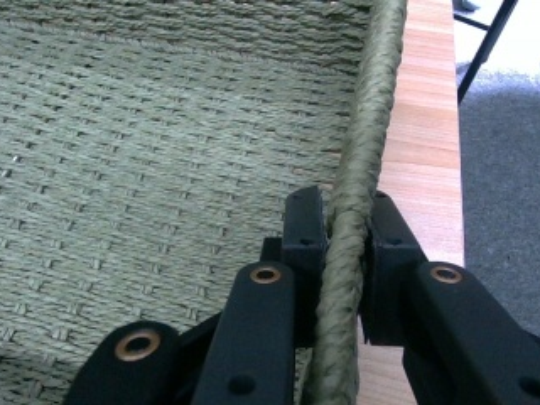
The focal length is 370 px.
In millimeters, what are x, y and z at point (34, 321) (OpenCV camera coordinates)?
(-105, 53, 171)

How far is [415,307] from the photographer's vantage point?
0.224ft

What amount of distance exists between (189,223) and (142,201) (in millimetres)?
29

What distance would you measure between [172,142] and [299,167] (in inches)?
2.96

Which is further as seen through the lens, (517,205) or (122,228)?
(517,205)

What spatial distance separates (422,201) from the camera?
0.646ft

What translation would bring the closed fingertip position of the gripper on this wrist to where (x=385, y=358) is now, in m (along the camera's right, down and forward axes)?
(0.034, 0.063, 0.047)

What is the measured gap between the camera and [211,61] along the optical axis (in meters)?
0.246

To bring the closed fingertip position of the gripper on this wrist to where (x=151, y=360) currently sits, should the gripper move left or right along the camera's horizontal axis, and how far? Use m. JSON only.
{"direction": "left", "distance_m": 0.035}

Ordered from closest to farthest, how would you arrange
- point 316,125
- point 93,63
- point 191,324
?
point 191,324 → point 316,125 → point 93,63

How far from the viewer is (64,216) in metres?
0.197

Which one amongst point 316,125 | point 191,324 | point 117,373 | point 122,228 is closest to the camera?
point 117,373

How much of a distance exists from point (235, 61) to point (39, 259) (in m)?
0.161

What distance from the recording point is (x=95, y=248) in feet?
0.614

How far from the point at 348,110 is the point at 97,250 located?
15.9 cm

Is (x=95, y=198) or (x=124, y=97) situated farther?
(x=124, y=97)

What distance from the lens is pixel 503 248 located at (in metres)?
0.815

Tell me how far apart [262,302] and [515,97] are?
126.6 cm

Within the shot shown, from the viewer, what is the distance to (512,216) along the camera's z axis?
85.2 cm

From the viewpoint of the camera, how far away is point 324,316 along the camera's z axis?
72mm

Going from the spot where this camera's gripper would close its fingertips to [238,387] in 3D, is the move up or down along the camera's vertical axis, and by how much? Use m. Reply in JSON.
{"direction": "down", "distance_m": 0.018}

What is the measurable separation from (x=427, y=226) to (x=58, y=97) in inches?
9.23

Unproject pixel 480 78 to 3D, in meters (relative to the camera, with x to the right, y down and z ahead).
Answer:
(0.647, -0.383, 1.077)

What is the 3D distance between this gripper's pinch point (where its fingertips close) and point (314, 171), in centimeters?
9.4

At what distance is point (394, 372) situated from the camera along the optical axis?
0.156 m

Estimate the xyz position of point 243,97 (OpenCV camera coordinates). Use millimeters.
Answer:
(-16, -66, 232)

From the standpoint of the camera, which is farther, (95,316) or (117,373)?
(95,316)
